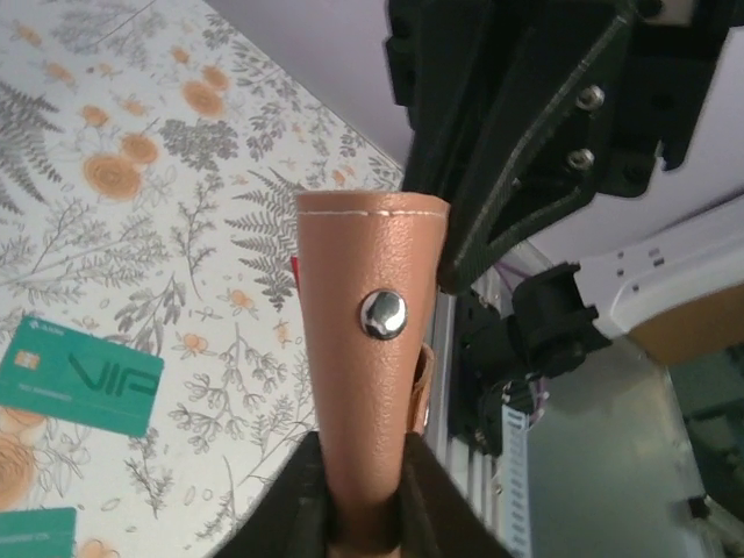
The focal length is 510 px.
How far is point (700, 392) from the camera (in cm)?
266.2
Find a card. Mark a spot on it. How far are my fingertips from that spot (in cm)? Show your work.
Where the fingertips would meet: at (364, 459), depth: about 9.5 cm
Card: at (76, 378), depth: about 29.2 cm
Forward = object depth - fingertip depth = 29.2 - 9.5 = 19.7 cm
Right of the fingertips: about -16.5 cm
Down from the fingertips: about 2.5 cm
Straight-line distance = sqrt(forward^2 + right^2 + down^2) = sqrt(19.7^2 + (-16.5)^2 + 2.5^2) = 25.8 cm
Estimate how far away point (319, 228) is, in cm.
6.7
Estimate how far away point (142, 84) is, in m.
0.44
